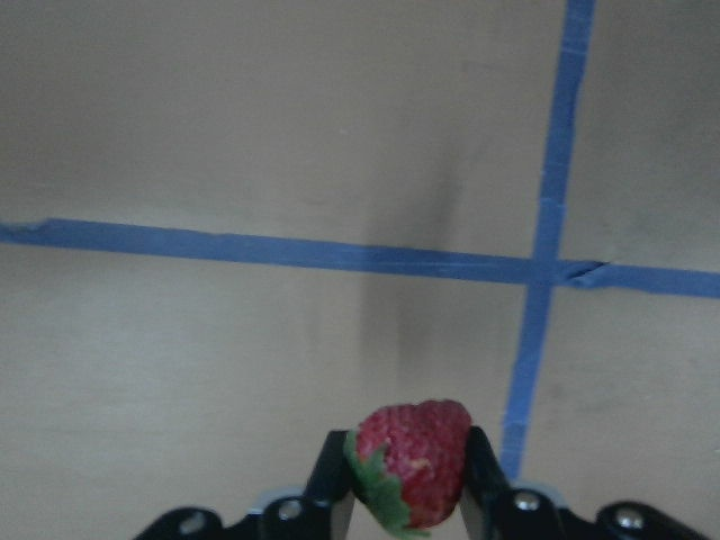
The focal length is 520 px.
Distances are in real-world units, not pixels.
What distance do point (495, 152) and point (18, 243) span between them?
0.165 meters

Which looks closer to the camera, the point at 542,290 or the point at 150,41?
the point at 150,41

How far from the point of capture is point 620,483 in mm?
219

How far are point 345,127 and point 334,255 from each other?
1.74 inches

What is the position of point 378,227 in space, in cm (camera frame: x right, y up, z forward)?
(0.6, 1.5, 18.4)

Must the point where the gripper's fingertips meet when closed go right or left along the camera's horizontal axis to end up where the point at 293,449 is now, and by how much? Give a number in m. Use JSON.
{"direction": "left", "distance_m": 0.039}

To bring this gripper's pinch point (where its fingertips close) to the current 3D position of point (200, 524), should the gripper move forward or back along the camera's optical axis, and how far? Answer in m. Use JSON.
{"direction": "back", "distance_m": 0.057}

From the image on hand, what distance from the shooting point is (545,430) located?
0.688ft

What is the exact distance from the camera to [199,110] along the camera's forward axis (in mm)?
169

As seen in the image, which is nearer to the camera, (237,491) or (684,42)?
(684,42)

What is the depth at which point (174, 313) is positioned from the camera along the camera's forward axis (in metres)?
0.186

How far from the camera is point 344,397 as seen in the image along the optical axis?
0.656 ft

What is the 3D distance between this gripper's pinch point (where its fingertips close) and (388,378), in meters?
0.042

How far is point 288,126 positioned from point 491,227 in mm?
79

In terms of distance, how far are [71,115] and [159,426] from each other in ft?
0.374

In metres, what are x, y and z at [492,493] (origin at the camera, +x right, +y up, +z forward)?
(0.030, -0.051, 0.119)

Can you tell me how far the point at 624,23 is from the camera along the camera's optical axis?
172mm

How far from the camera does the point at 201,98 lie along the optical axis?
0.168m

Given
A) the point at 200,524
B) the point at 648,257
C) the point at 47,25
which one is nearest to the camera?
the point at 200,524

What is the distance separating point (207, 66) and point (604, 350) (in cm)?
17.6

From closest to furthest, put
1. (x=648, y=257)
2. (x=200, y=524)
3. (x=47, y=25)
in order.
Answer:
(x=200, y=524), (x=47, y=25), (x=648, y=257)

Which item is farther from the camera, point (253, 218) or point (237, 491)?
point (237, 491)

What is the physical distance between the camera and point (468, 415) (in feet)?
0.479

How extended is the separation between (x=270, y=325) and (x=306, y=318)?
0.044 feet

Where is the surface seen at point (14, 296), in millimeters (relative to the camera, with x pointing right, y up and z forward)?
(-120, -9, 180)

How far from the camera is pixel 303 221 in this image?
18.1 cm

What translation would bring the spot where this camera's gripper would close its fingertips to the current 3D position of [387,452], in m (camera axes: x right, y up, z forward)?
(-0.006, 0.013, -0.032)
